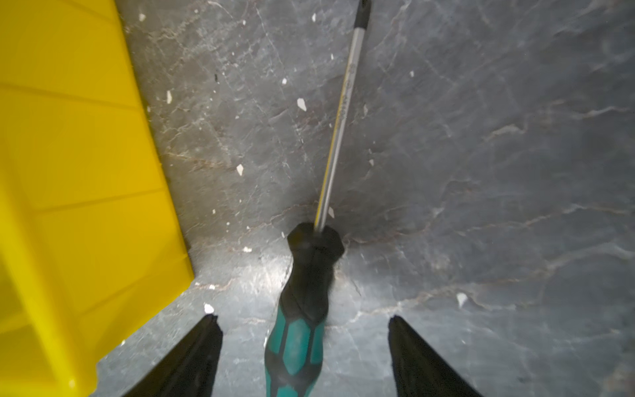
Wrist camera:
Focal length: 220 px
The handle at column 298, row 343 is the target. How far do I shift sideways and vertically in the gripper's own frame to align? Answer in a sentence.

You'd move 0.6 centimeters to the left and 2.2 centimeters down.

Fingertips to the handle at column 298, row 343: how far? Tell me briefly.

About 2.4 centimeters from the handle at column 298, row 343.

